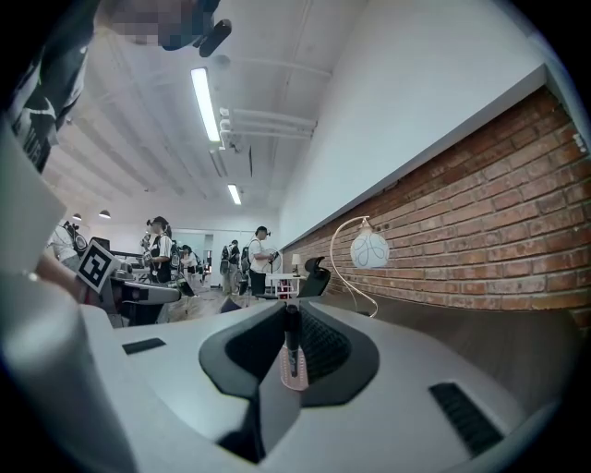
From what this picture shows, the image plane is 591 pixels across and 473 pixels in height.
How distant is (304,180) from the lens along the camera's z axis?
85.66 inches

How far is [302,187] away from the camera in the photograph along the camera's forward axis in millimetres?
2262

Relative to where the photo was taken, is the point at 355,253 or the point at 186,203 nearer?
the point at 355,253

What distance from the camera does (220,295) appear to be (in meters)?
3.701

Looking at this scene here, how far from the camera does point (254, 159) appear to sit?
2959mm

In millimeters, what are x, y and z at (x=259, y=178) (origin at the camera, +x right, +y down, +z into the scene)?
(-1049, -1570, 3738)

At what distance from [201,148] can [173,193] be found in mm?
3464

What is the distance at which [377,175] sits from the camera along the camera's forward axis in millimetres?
718

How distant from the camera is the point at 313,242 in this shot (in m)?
2.096

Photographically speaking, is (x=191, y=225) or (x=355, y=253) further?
(x=191, y=225)

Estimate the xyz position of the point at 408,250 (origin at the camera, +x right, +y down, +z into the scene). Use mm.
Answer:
(624, 93, 647)

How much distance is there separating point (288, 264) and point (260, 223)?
7.242 ft

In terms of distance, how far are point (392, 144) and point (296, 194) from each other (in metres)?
2.140

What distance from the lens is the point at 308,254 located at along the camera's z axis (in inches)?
90.22

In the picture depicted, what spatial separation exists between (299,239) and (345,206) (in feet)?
5.818

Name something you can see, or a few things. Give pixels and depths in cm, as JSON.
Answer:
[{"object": "dark shaft", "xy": [290, 334], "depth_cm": 10.4}]

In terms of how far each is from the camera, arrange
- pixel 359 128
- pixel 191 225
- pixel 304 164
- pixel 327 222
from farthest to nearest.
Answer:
pixel 191 225 → pixel 304 164 → pixel 327 222 → pixel 359 128

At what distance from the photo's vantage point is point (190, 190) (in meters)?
4.518
